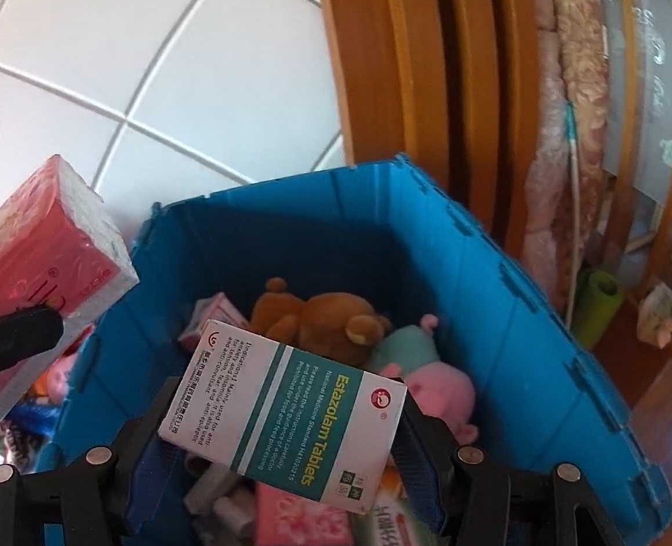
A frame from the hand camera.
Give me the range from the camera to the brown plush bear at (322, 316). Give it in mm.
=> 448 mm
how far is it the pink plush toy at (438, 391) to the brown plush bear at (322, 316)
Give it in mm.
=> 177 mm
For the log: distance between point (410, 183) and point (408, 308) (mm)?
=> 196 mm
From the camera's point of view, how much farther is the pink plush toy at (438, 391) than the blue crate at (553, 357) (mm)?
=> 102 mm
depth from camera for point (210, 334)
Give it in mm.
=> 91 mm
What distance is there between point (290, 478) and the blue crate at (553, 357) (mm)?
=> 238 mm
